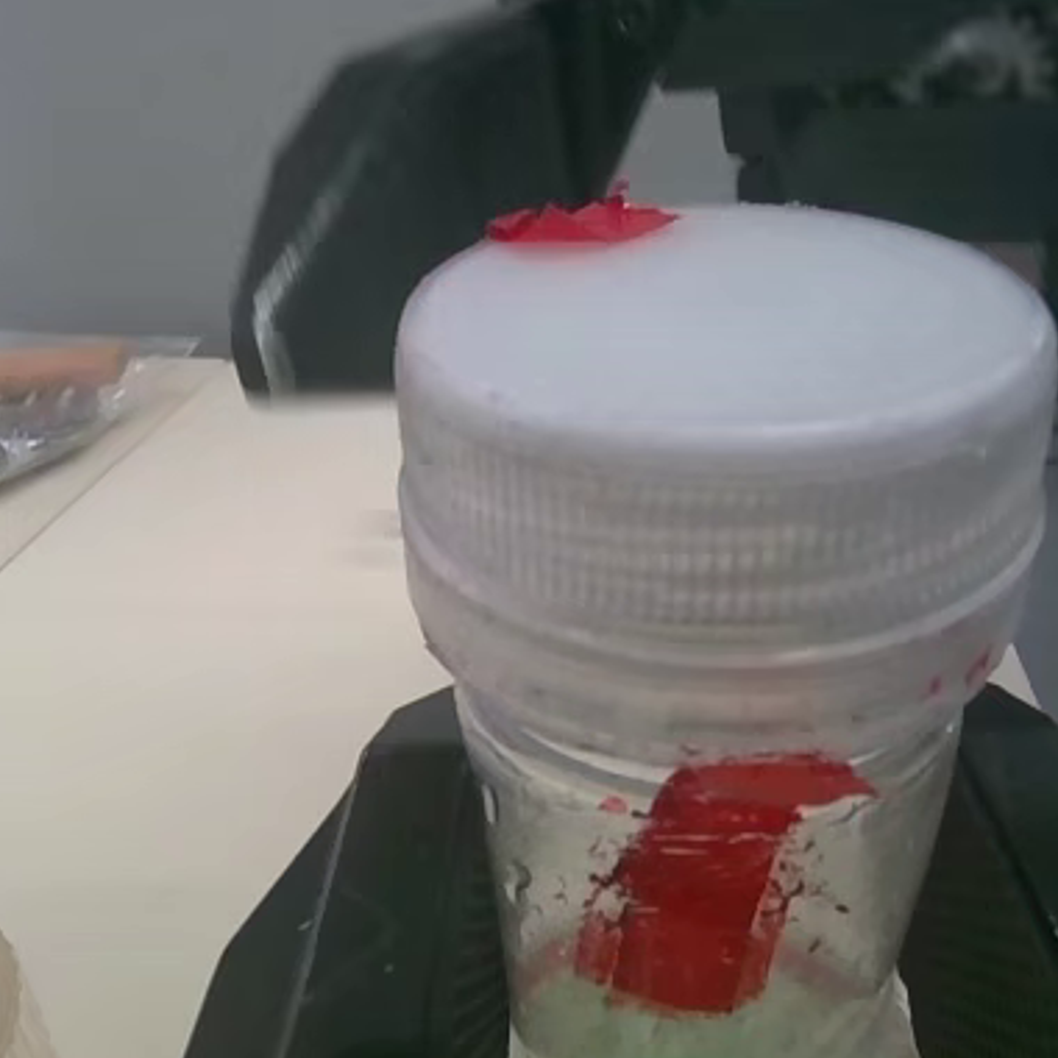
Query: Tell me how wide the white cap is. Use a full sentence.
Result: For the white cap, the width is 3.4 cm.
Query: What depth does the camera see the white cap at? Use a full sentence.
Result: Measured from the camera, the white cap is 5.0 cm away.
